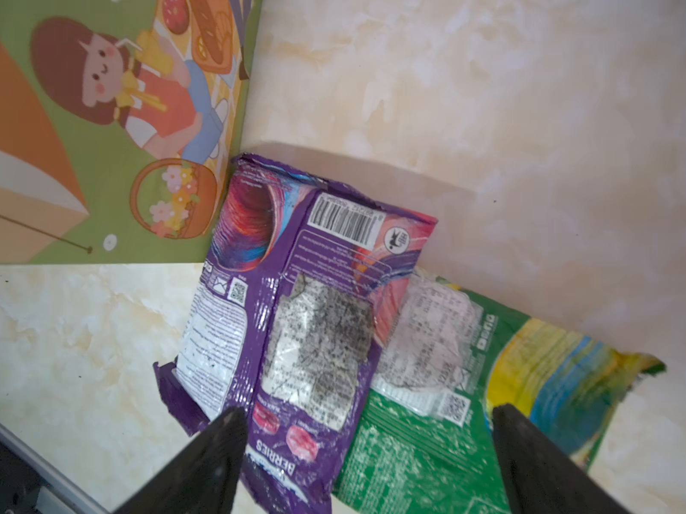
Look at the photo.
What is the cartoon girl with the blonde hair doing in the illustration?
Her hair is brown, not blonde; she's lounging at a picnic.
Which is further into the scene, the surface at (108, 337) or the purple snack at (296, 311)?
the surface at (108, 337)
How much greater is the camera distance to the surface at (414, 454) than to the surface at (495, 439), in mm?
42 millimeters
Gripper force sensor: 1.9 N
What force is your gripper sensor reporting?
1.9 N
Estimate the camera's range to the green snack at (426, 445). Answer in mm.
129 millimeters
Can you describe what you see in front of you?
A purple packet overlaps a green packet on a pale marbled surface, next to a board or box with a cartoon picnic scene, with two dark gripper fingers at the bottom edge.
